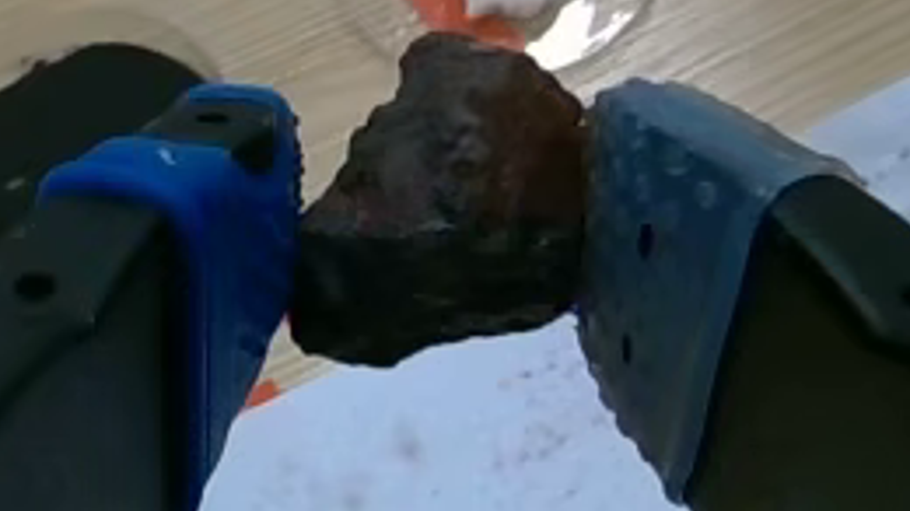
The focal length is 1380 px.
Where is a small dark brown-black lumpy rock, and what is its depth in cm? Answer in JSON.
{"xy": [446, 229], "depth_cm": 14.2}
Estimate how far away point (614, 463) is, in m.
0.303
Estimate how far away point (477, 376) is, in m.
0.319
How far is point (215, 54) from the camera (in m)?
0.388
